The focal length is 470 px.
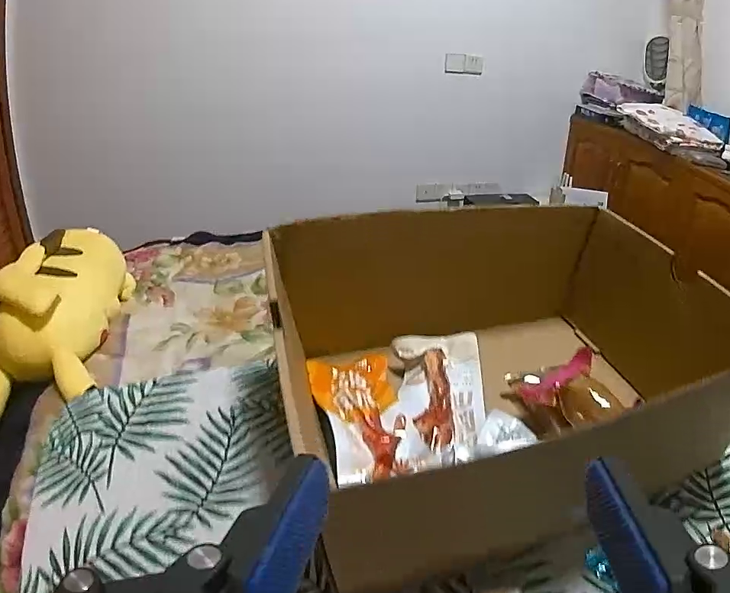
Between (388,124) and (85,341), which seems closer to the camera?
(85,341)

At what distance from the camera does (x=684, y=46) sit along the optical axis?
1477 mm

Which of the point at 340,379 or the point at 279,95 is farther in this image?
the point at 279,95

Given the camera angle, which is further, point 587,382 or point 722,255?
point 722,255

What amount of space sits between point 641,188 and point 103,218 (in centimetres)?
227.3

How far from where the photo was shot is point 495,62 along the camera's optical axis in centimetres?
185.0

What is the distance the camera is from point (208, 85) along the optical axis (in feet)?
5.450

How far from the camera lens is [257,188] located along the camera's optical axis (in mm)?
1940

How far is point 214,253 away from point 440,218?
3.082ft

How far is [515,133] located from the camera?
6.747 feet

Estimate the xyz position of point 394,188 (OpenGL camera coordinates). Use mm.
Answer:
(122, 486, -2087)

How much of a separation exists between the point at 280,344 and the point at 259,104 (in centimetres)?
177.3

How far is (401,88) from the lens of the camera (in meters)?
1.849

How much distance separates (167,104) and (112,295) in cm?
109.0

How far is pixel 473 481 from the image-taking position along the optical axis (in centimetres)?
16.7

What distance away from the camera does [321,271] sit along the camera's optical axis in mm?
372

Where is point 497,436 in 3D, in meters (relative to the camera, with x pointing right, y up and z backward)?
(0.087, -0.094, -0.293)

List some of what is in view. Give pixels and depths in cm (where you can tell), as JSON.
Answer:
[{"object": "pink-and-gold wrapped snack", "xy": [563, 390], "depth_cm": 30.6}, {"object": "yellow plush toy", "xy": [51, 306]}, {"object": "orange packet", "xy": [353, 386], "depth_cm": 35.2}, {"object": "open cardboard box", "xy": [540, 506], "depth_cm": 20.0}]
